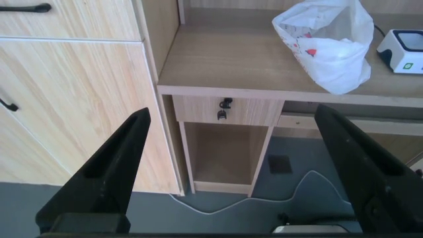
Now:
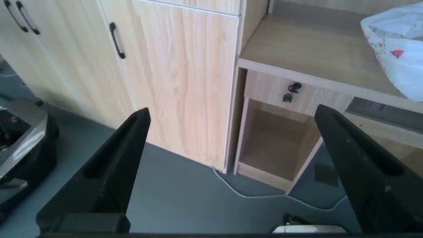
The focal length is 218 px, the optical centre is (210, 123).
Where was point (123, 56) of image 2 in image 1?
[15, 108]
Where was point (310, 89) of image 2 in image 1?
[242, 101]
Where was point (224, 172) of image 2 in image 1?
[182, 194]
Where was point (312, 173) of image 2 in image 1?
[267, 167]
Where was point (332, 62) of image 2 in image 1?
[255, 68]
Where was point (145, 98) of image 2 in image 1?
[64, 146]
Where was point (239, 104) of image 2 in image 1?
[175, 127]
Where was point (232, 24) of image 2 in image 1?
[137, 51]
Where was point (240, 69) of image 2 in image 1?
[163, 95]
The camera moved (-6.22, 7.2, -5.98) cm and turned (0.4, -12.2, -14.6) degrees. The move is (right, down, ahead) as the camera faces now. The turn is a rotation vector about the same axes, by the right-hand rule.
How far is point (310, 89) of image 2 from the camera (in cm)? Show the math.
Match in image 1: (242, 101)
Lens distortion: small
Without the rotation = (242, 101) rotated by (-0.4, 12.2, 14.6) degrees = (296, 117)
Parallax in y = 117 - 89 = 28 px
Pixels from centre = 117 - 123 = -6 px
Depth = (focal length · move down - pixels from centre · move ahead) / parallax = (218 · 7.2 - (-6) · (-5.98)) / 28 = (1569.6 - 35.88) / 28 = 1533.72 / 28 = 54.8 cm
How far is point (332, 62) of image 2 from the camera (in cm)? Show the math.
Match in image 1: (255, 68)
Lens distortion: small
Without the rotation = (255, 68) rotated by (-0.4, 12.2, 14.6) degrees = (319, 86)
Parallax in y = 86 - 62 = 24 px
Pixels from centre = 86 - 123 = -37 px
Depth = (focal length · move down - pixels from centre · move ahead) / parallax = (218 · 7.2 - (-37) · (-5.98)) / 24 = (1569.6 - 221.26) / 24 = 1348.34 / 24 = 56.2 cm
